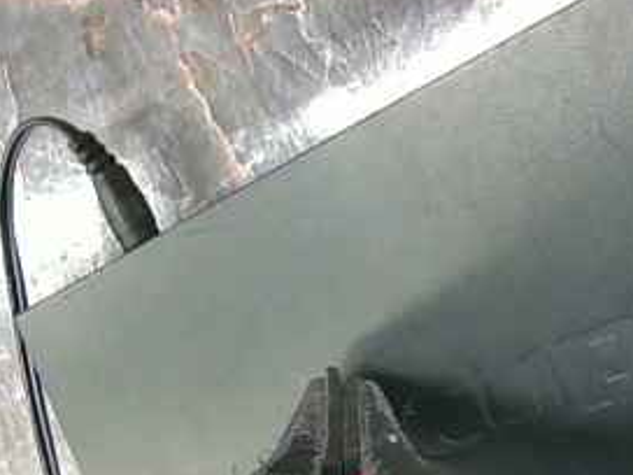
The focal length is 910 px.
nearer item, the point at (x=457, y=410) vs the point at (x=205, y=126) = The point at (x=457, y=410)
further back: the point at (x=15, y=338) or the point at (x=473, y=315) = The point at (x=15, y=338)
the point at (x=429, y=390) distance from viewpoint = 14.3 centimetres
farthest of the point at (x=219, y=352) and the point at (x=596, y=438) = The point at (x=219, y=352)
